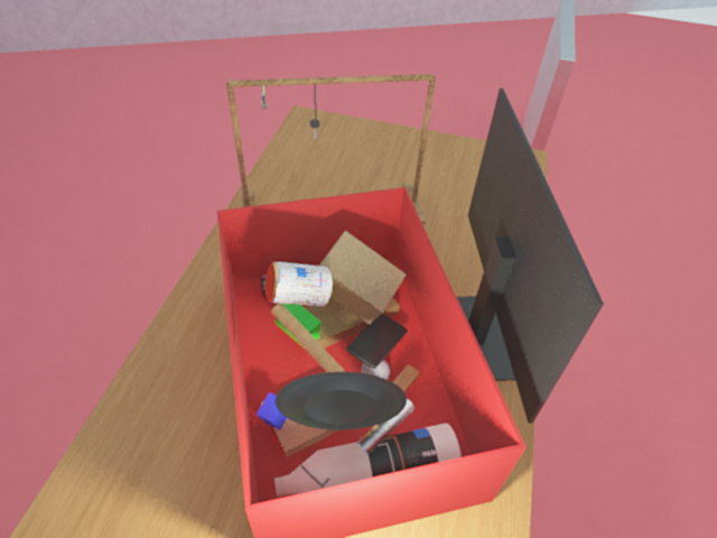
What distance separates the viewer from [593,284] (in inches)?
27.59

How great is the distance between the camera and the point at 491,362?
1128mm

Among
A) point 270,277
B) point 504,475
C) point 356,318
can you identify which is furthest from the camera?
point 356,318

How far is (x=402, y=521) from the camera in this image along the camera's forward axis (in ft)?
2.981

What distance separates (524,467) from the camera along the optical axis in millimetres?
990

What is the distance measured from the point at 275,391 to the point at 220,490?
0.206 meters

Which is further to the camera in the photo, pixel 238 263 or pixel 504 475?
pixel 238 263

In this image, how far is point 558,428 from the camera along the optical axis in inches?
79.53

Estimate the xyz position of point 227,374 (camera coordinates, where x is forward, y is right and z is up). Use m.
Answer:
(1.095, -0.263, -0.214)

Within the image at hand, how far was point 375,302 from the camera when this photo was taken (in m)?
1.060

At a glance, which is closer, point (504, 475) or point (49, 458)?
point (504, 475)

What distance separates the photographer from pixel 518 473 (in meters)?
0.982

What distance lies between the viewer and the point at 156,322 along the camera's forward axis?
3.857 feet

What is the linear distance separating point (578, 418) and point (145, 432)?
1.633 metres

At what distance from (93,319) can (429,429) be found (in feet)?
5.929

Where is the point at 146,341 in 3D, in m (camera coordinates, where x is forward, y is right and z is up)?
(1.142, -0.446, -0.152)

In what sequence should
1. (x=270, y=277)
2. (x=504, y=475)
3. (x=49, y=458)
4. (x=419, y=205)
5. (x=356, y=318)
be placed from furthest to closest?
(x=49, y=458), (x=419, y=205), (x=356, y=318), (x=270, y=277), (x=504, y=475)

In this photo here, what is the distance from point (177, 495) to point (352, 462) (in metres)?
0.312

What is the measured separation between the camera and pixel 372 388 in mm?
891

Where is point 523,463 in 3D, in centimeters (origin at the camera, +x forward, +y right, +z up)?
(99.6, 30.3, -35.6)

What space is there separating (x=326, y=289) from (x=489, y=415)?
1.163 feet

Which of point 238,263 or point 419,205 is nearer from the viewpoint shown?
point 238,263

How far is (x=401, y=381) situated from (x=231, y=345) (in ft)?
1.194
